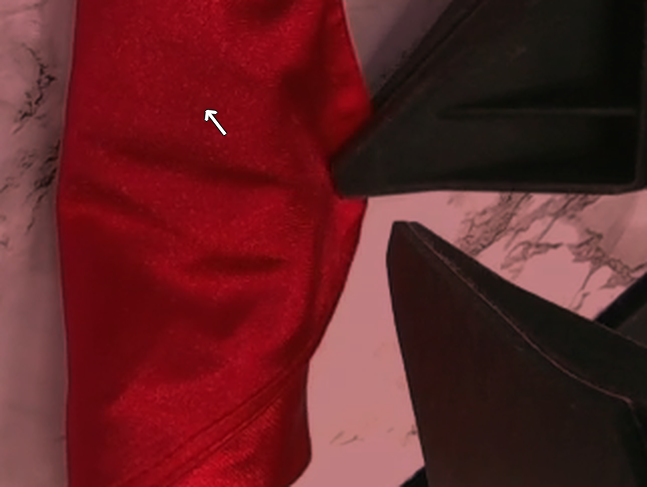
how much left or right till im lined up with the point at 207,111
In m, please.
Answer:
0.003 m to the right.
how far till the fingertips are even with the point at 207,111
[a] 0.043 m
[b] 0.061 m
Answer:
[a]
